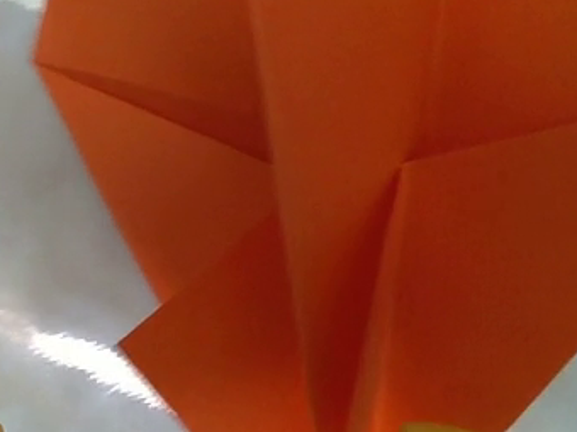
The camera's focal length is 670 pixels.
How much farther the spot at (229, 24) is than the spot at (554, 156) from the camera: 24 mm.
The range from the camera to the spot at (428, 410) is 106 mm.
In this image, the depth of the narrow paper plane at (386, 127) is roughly 100 mm.
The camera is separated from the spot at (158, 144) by 121 mm.
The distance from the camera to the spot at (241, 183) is 123 mm.
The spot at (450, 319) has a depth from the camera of 102 mm.
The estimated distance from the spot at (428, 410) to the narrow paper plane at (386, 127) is 44 mm.
